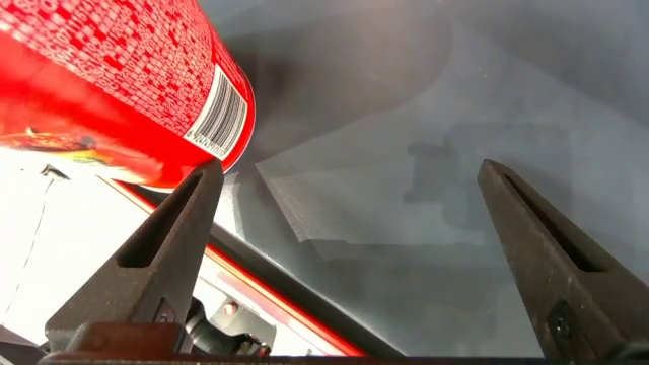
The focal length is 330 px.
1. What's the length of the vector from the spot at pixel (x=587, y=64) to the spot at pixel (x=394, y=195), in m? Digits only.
0.102
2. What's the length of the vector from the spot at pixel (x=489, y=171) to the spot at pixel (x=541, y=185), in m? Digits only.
0.038
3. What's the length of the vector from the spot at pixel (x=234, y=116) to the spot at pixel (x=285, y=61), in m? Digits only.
0.040
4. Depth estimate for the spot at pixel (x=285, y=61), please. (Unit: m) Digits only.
0.147
